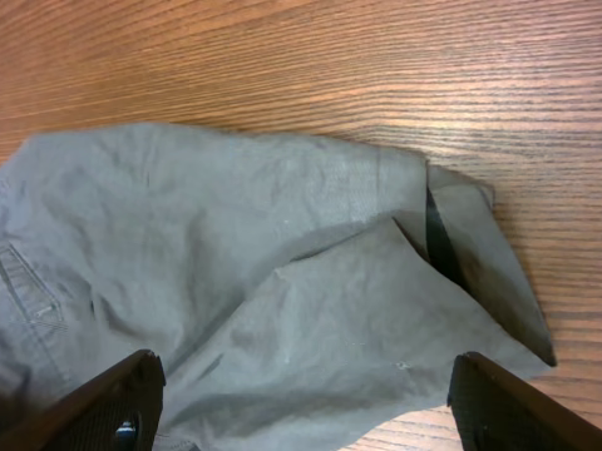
(1) How far forward, along the gripper's axis, is the grey cloth near (252, 254) from the tips of the jaws?
a: 44 mm
b: 413 mm
c: 93 mm
d: 196 mm
Solution: d
(2) side-to-side offset of the grey cloth near (252, 254) from fingertips
a: 41 mm right
b: 41 mm left
Solution: b
